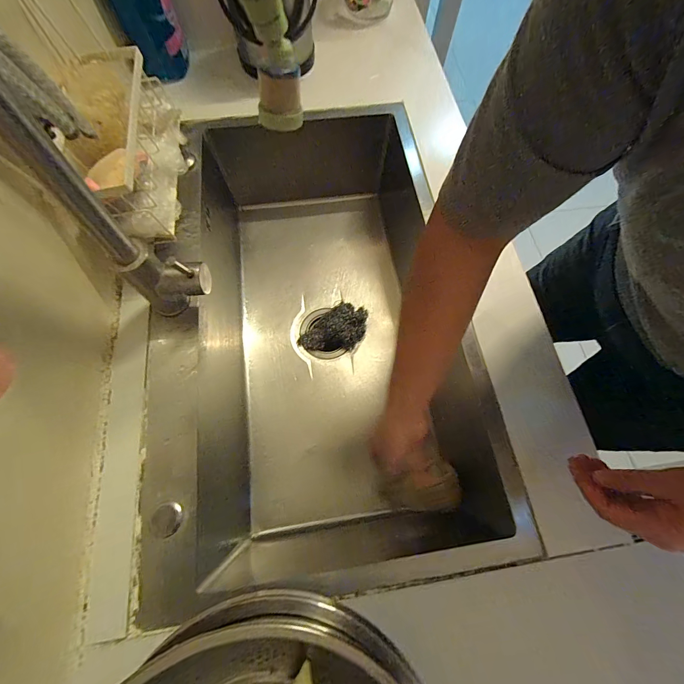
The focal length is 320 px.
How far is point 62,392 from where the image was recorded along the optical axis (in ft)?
1.237

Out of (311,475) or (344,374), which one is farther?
(344,374)

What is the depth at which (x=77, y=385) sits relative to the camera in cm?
38.9

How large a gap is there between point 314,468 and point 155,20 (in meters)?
0.808

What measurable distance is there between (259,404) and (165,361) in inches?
7.89

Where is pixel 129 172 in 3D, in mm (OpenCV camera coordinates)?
(-234, -187, 347)

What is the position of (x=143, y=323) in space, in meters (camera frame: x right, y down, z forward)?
(-0.280, -0.026, 0.448)

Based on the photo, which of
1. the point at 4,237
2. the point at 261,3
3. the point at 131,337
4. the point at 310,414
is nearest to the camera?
the point at 261,3

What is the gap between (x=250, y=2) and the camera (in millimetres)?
218

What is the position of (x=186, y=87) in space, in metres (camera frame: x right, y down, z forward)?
(-0.301, -0.494, 0.606)

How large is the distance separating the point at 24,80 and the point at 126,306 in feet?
0.825

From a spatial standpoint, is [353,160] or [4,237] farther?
[353,160]

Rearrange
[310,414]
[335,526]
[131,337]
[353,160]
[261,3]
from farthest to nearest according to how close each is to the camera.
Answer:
1. [353,160]
2. [310,414]
3. [335,526]
4. [131,337]
5. [261,3]

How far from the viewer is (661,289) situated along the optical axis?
0.301 m

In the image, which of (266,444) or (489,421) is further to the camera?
(266,444)

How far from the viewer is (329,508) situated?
528mm

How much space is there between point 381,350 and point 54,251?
501 mm

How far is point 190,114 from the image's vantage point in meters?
0.556

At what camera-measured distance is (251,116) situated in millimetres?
580

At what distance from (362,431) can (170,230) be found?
0.441m

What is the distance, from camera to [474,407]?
42.1 centimetres

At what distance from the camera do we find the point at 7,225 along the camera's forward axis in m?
0.320

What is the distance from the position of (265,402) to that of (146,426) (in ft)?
0.718
